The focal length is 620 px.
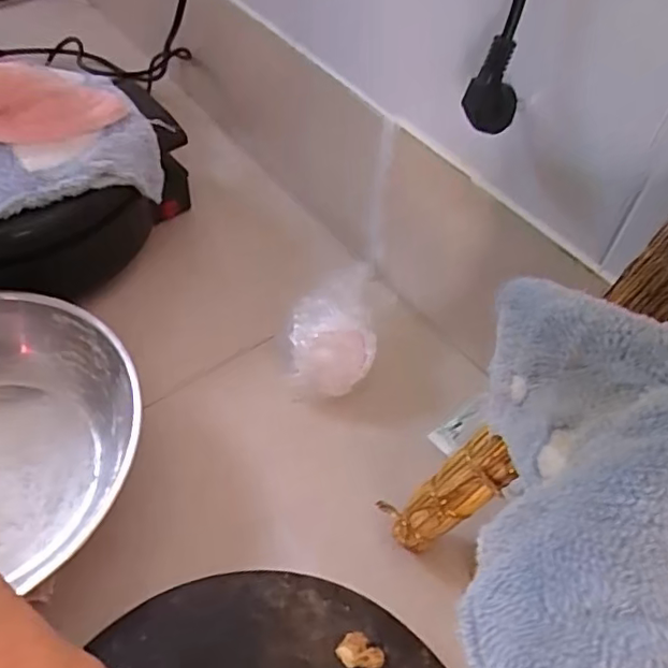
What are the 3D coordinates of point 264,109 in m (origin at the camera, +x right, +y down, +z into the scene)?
(-0.109, -0.354, 0.968)

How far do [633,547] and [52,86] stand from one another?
0.668 metres

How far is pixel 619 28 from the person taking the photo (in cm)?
40.2

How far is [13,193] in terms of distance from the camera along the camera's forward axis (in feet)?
1.896

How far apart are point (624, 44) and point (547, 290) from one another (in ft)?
0.599

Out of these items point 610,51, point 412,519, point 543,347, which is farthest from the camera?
point 412,519

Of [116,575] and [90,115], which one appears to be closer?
[116,575]

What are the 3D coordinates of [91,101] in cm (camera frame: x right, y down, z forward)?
(-25.9, -24.9, 65.8)

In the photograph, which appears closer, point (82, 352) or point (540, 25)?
point (540, 25)

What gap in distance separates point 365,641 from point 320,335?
28.0 cm

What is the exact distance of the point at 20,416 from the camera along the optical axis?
1.997ft

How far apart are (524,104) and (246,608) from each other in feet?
1.379

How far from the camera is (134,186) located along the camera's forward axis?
2.079 feet

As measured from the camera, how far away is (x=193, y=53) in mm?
835

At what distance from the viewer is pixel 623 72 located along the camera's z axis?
16.72 inches

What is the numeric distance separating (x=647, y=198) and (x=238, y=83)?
2.083 feet

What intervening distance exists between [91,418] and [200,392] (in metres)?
0.105

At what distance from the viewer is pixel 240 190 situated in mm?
852

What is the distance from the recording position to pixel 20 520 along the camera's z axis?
541 mm

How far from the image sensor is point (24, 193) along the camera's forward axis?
57.9 centimetres

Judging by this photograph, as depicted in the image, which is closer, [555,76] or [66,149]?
[555,76]

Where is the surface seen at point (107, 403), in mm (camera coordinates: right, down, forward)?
(-218, 67, 593)

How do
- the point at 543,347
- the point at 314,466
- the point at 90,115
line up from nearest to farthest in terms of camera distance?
the point at 543,347 → the point at 314,466 → the point at 90,115
